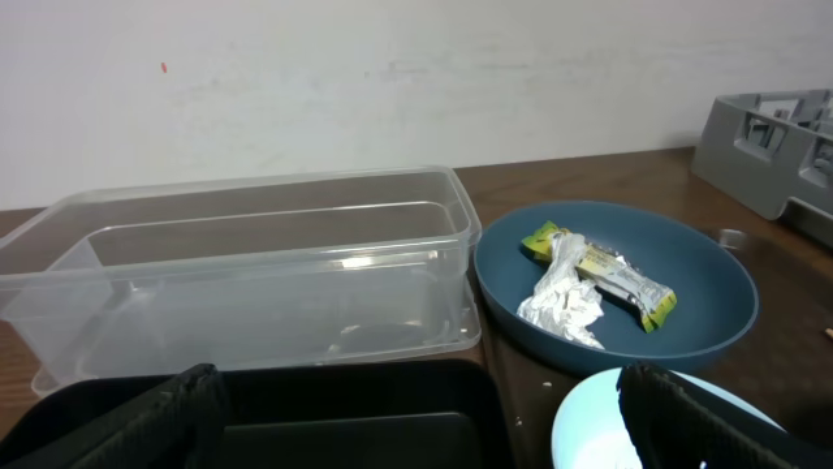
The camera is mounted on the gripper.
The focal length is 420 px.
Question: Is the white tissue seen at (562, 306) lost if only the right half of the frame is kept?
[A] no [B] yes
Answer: [A] no

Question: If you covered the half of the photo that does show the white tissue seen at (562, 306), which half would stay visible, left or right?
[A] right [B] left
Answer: [B] left

